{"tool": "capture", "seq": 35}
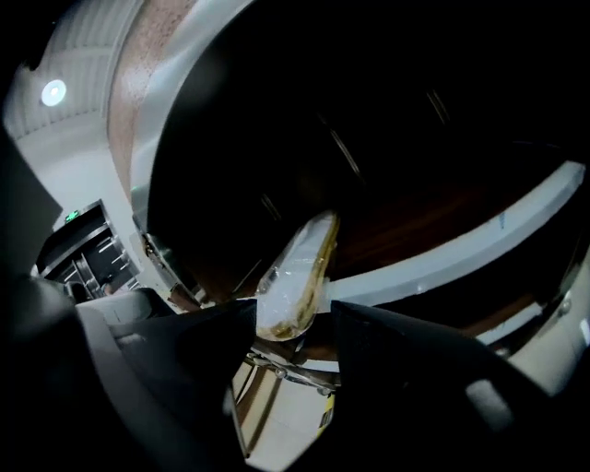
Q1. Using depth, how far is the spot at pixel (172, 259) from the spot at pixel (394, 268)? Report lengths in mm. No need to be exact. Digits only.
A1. 374

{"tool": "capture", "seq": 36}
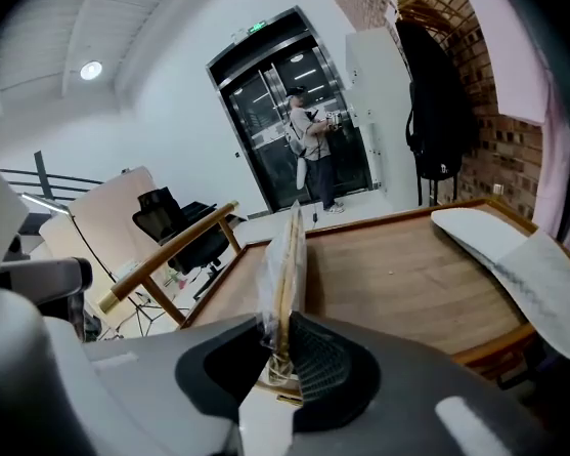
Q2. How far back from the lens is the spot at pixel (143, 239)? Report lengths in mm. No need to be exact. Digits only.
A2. 1727

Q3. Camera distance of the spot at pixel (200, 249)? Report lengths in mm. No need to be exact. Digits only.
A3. 1232

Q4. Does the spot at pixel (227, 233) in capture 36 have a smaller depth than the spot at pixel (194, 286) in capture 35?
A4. no

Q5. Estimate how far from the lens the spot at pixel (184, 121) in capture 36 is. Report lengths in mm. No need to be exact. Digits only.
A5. 2457

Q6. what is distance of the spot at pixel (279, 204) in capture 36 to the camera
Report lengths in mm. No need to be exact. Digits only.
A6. 2993

